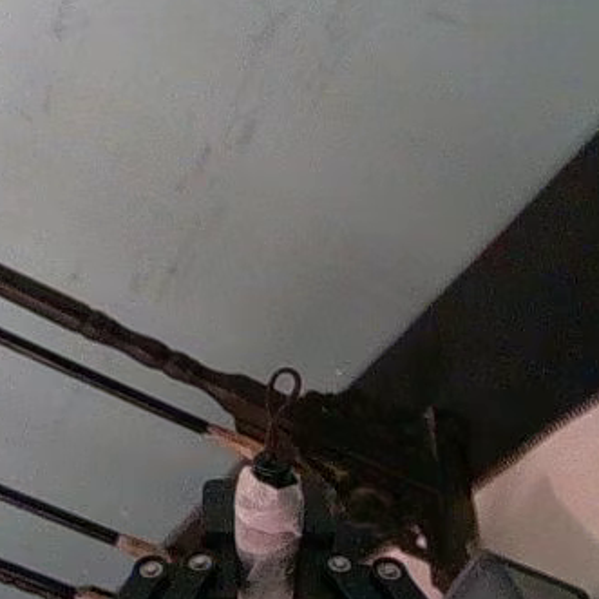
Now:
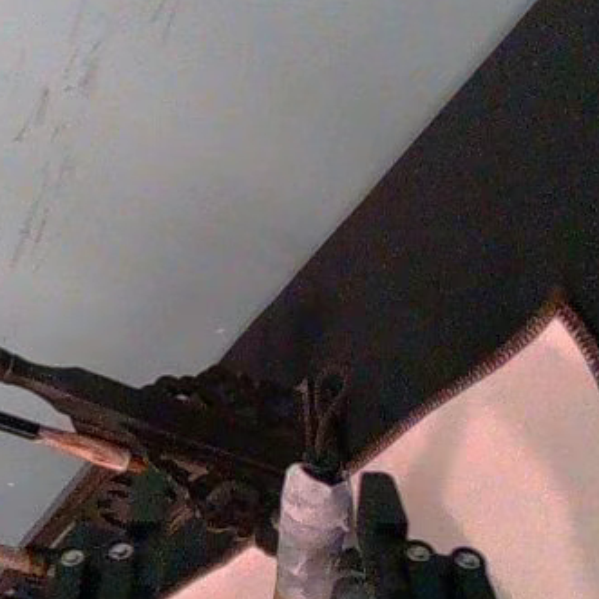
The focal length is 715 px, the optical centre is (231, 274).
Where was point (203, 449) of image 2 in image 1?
[346, 455]
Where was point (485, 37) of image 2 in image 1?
out of view
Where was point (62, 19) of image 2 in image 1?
[230, 88]
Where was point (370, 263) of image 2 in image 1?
[489, 307]
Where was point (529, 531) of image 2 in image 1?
out of view
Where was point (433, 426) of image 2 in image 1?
[555, 446]
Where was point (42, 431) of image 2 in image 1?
[210, 427]
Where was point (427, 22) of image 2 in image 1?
[548, 95]
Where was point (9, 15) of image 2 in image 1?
[186, 84]
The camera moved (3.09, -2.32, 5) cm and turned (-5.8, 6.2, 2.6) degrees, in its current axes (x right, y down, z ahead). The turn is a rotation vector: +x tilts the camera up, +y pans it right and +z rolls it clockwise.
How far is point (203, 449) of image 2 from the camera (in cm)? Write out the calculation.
In image 1: (346, 455)
Lens distortion: small
With the camera's turn undone = (346, 455) rotated by (5.8, -6.2, -2.6) degrees = (272, 374)
Parallax in y = 374 - 449 = -75 px
Pixels from centre = 374 - 274 = 100 px
Depth = (focal length * move down - pixels from centre * move ahead) / parallax = (715 * (-2.32) - 100 * 5) / (-75) = (-1658.8 - 500) / (-75) = -2158.8 / (-75) = 28.8 cm
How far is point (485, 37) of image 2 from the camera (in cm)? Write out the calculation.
In image 1: out of view, so can't triangulate
Estimated depth: about 34.5 cm
